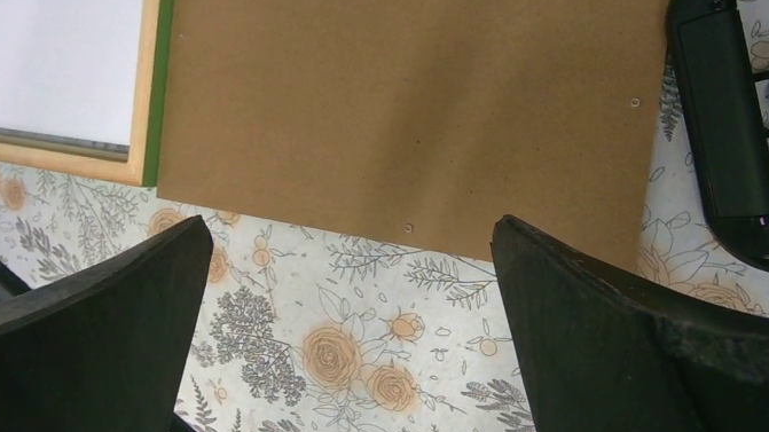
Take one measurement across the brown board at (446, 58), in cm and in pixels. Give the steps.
True size ≈ 30.0 cm
Opposite edges: (173, 33), (659, 79)
Size in pixels = √((659 − 173)² + (79 − 33)²) = 488 px
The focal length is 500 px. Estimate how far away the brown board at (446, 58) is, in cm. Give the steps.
Depth = focal length × true size ÷ size in pixels = 500 × 30.0 ÷ 488 = 30.7 cm
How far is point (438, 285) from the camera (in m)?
0.282
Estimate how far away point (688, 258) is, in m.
0.235
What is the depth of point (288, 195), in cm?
31.7
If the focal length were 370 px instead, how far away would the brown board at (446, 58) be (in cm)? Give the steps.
Depth = focal length × true size ÷ size in pixels = 370 × 30.0 ÷ 488 = 22.7 cm
